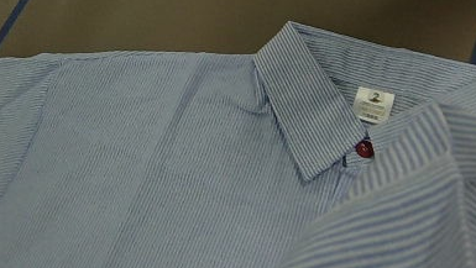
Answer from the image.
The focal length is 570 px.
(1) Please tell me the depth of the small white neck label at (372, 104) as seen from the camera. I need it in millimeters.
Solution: 411 mm.
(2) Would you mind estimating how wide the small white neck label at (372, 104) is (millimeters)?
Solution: 25 mm.
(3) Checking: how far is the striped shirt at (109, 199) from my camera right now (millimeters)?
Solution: 436 mm.
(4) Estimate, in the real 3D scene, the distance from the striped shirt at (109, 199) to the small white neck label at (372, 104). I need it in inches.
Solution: 8.2 in.
